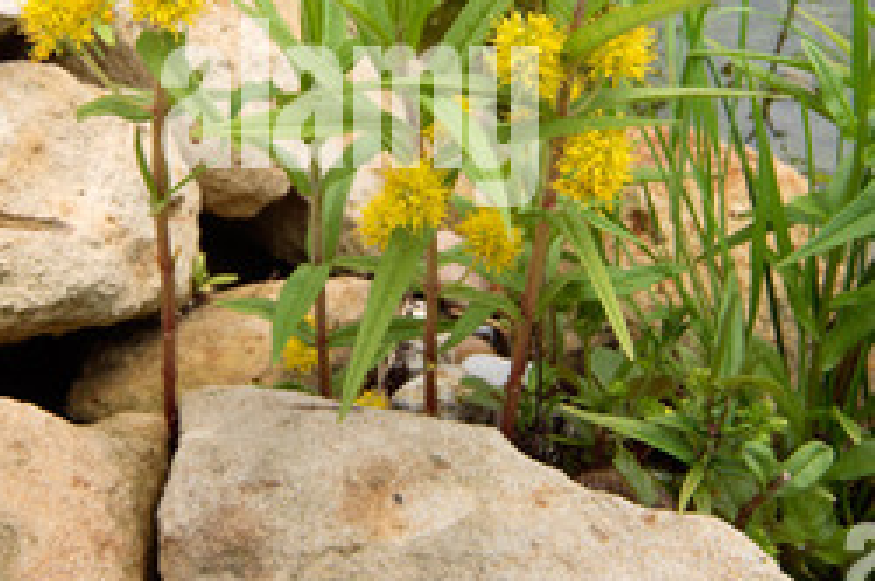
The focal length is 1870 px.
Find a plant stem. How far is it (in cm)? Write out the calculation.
Pixel: (166, 267)
Edge pixels: (159, 82), (173, 453)
Apparent size = √((173 − 159)² + (453 − 82)²) = 371 px
Real size ≈ 12.7 cm
Depth = focal length × real size / apparent size = 1870 × 12.7 / 371 = 64.0 cm
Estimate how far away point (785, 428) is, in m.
0.63
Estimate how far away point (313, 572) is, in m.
0.57
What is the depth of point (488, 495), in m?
0.59
